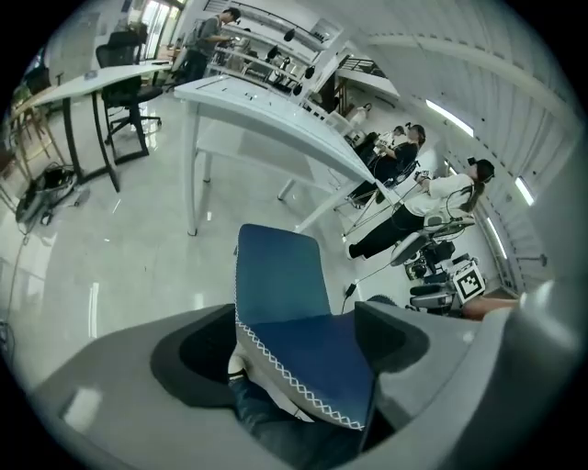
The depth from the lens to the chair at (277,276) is 49 centimeters.
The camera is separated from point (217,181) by 103 centimeters.
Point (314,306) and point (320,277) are 13 centimeters apart.
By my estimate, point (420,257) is 224 centimeters from the camera.
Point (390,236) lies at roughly 116 centimeters from the camera.
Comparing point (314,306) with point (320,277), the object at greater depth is point (320,277).
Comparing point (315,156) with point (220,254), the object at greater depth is point (220,254).
